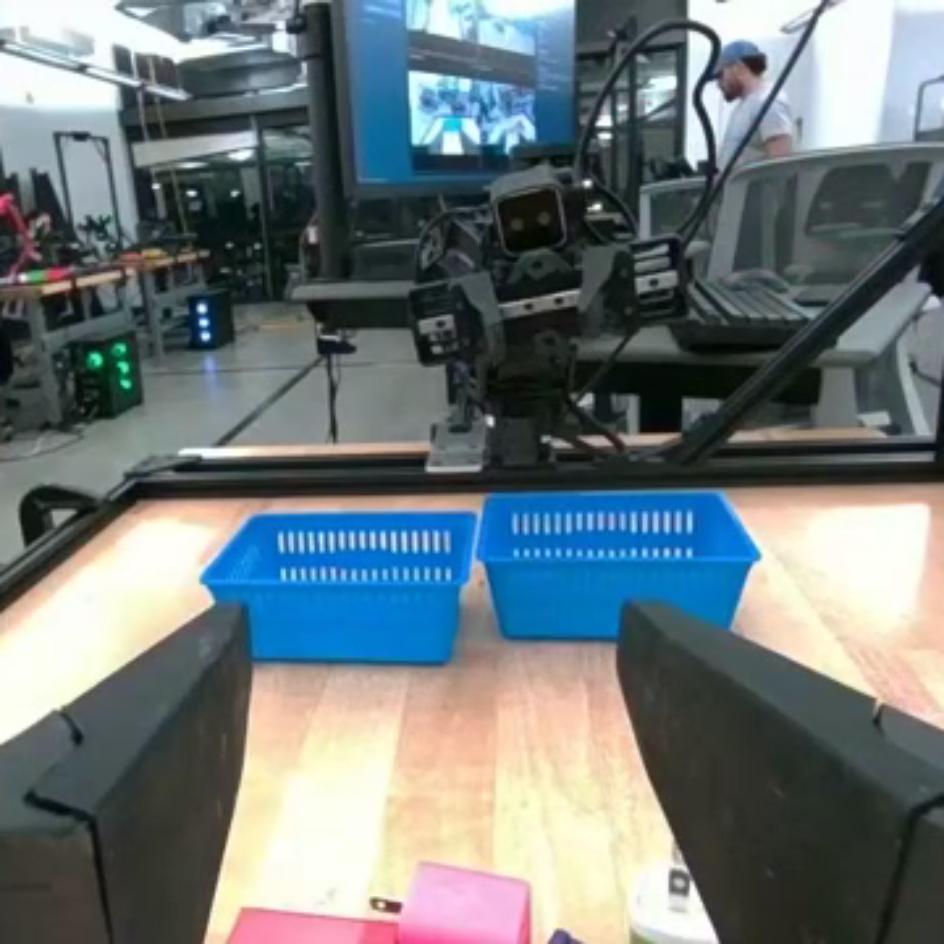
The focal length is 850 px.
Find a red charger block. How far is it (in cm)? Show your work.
Position in the image: (465, 905)
Edges: (405, 903), (528, 903)
Span in pixels = 528 - 405 = 123 px
Real span ≈ 4.2 cm
Distance = focal length × real span / span in pixels = 850 × 4.2 / 123 = 29.0 cm
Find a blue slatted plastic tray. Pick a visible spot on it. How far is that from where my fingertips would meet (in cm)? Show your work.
Where the fingertips would meet: at (432, 629), depth ≈ 11.0 cm
Blue slatted plastic tray: at (321, 593), depth ≈ 46.6 cm
Ahead = object depth - fingertip depth = 46.6 - 11.0 = 35.6 cm
Right of the fingertips ≈ -2.8 cm
Down from the fingertips ≈ 4.3 cm
Straight-line distance = √(ahead² + right² + down²) = √(35.6² + (-2.8)² + 4.3²) = 36.0 cm
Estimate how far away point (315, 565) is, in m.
0.57
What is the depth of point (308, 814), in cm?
37.0
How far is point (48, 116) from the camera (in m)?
5.39
